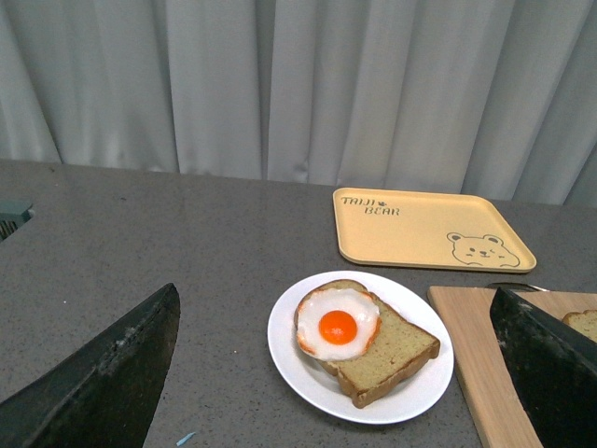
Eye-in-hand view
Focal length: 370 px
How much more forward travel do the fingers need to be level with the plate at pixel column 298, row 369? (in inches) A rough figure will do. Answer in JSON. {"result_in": 7}
